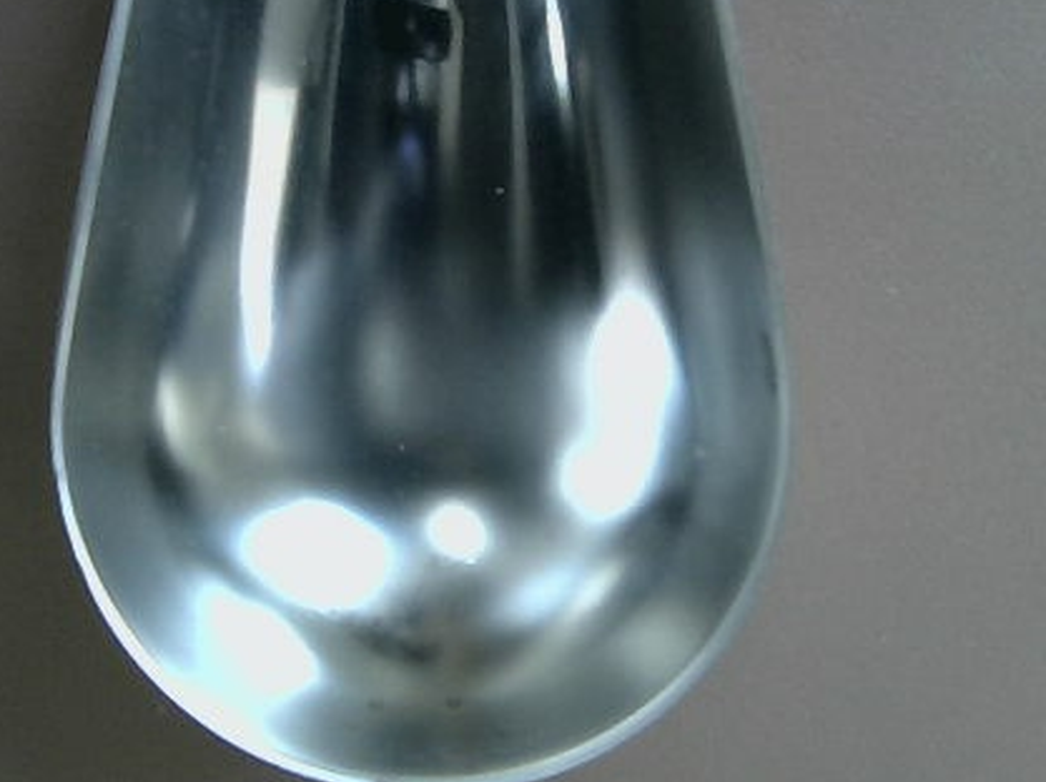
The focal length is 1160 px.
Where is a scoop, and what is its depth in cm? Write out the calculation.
Location: (417, 314)
Edges: (66, 297), (771, 297)
Size in the image = 771 - 66 = 705 px
True size ≈ 9.7 cm
Distance = focal length × true size / size in the image = 1160 × 9.7 / 705 = 16.0 cm
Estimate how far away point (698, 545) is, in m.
0.157
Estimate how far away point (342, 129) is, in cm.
15.8
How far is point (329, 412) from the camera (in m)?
0.160
